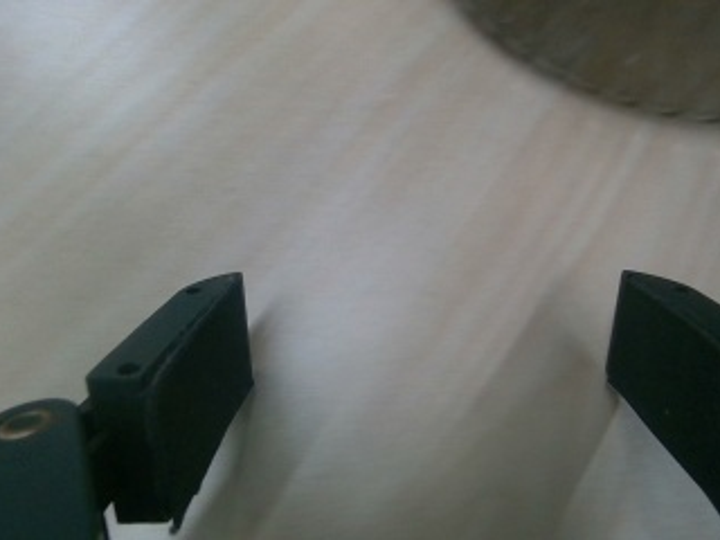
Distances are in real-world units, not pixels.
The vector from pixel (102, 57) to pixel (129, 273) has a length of 7 centimeters.
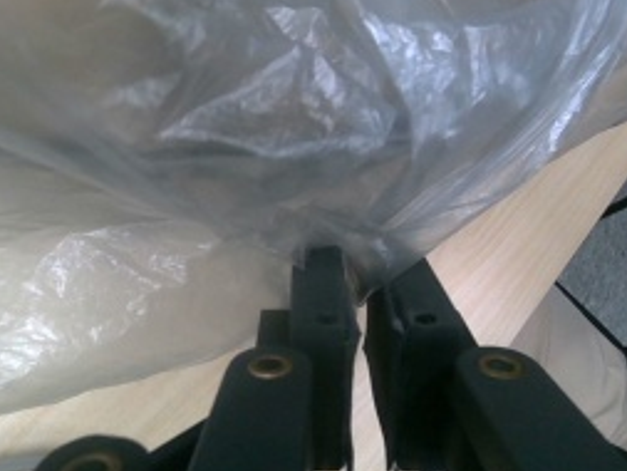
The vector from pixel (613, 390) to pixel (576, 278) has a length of 76 centimeters.
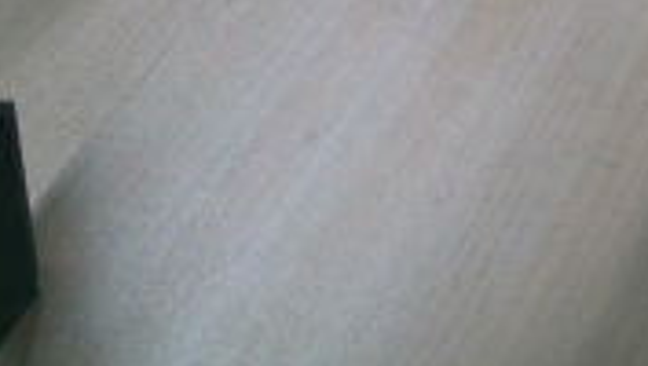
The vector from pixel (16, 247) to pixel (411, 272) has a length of 5 centimeters.
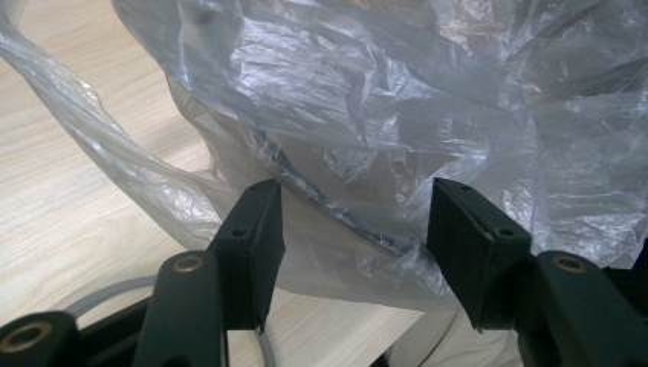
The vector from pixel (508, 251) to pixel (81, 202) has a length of 33 centimeters.
